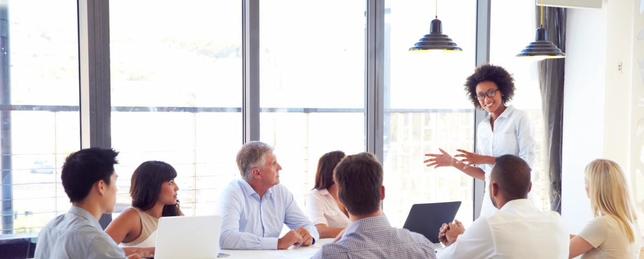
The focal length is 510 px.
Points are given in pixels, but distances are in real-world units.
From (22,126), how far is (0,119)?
4.5 inches

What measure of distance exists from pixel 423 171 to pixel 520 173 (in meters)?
2.48

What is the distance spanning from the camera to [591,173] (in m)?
2.38

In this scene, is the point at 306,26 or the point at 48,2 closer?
the point at 48,2

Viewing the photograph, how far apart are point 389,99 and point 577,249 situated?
2108 mm

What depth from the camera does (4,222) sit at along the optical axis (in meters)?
2.93

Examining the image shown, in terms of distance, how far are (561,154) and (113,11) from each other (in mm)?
3972

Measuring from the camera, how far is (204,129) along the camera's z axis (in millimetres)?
3482

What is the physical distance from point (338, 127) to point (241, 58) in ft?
3.14

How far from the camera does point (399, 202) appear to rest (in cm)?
434

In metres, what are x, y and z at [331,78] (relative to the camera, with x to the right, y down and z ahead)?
(0.07, -0.40, 3.94)

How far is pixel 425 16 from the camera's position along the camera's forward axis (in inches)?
170

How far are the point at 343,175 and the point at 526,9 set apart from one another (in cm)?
372

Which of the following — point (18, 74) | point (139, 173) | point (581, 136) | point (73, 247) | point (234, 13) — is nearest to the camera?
point (73, 247)

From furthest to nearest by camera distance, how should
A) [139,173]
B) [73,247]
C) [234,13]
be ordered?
[234,13] > [139,173] > [73,247]

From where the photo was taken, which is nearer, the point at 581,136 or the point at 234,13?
the point at 234,13

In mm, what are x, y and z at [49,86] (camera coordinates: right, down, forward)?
(-1595, -253, 2984)

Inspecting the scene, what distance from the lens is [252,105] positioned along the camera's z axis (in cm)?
354

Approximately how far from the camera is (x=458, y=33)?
4.50 meters

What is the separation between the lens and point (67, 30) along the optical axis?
9.87ft

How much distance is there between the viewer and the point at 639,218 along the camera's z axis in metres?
4.27

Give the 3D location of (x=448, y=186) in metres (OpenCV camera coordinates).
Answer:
(1.14, 0.51, 4.58)

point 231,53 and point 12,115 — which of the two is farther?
point 231,53
